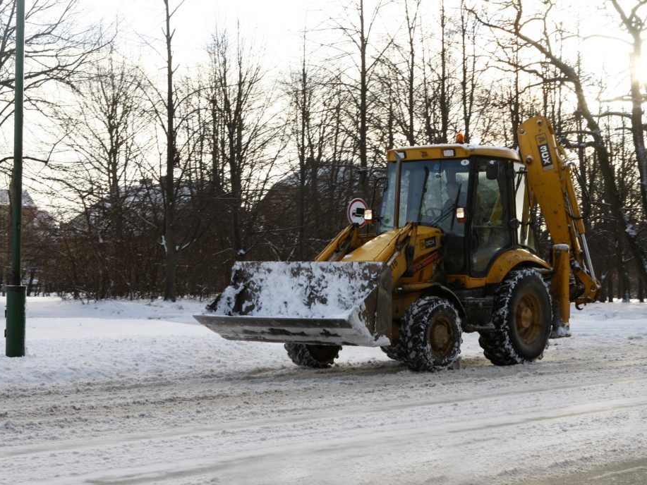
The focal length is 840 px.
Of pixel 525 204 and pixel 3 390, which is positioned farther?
pixel 525 204

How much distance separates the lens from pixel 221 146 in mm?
28876

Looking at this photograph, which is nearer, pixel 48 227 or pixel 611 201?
pixel 611 201

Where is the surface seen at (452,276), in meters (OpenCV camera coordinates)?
(1.67, 0.44, 10.80)

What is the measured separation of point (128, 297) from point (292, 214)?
640 cm

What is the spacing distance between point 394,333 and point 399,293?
48 centimetres

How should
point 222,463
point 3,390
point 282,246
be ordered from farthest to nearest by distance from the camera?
point 282,246 > point 3,390 > point 222,463

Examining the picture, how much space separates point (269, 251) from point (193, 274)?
407cm

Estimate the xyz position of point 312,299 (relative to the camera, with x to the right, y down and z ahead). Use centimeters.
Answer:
(-13, 66, 968)

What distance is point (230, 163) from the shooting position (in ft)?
91.1

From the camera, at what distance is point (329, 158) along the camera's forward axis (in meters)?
29.3

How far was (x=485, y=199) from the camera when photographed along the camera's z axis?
11.0 m

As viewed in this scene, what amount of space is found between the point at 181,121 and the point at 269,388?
18424 millimetres

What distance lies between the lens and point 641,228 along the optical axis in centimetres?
3853

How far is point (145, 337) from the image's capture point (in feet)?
41.3

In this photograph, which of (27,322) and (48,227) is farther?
(48,227)

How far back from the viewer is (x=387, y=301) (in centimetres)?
937

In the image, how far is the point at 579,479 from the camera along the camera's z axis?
4984mm

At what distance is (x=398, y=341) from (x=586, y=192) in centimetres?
589

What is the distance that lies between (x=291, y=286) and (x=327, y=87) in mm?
16706

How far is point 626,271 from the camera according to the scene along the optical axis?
5046 cm

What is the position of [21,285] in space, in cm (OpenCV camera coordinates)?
(-395, 57, 1096)

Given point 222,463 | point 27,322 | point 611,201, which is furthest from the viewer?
point 611,201
